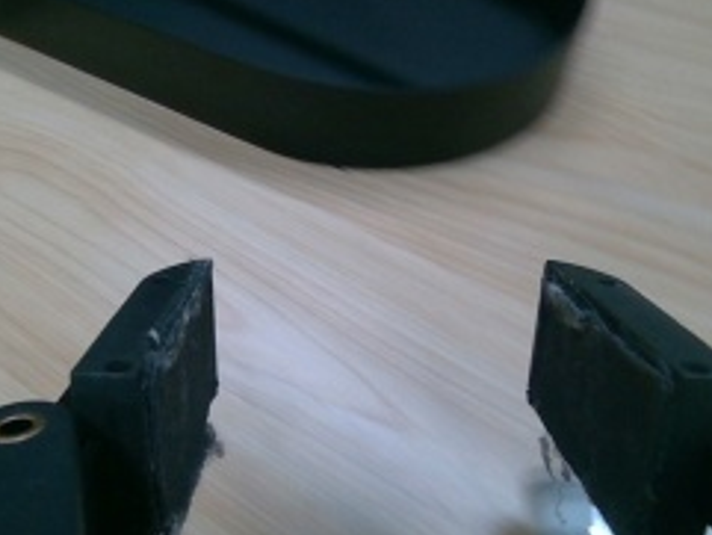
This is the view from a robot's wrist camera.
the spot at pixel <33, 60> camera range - 24 centimeters
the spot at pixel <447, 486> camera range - 14 centimeters
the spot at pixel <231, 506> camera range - 13 centimeters
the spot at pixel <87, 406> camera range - 7 centimeters
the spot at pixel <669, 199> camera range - 21 centimeters
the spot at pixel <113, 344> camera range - 7 centimeters
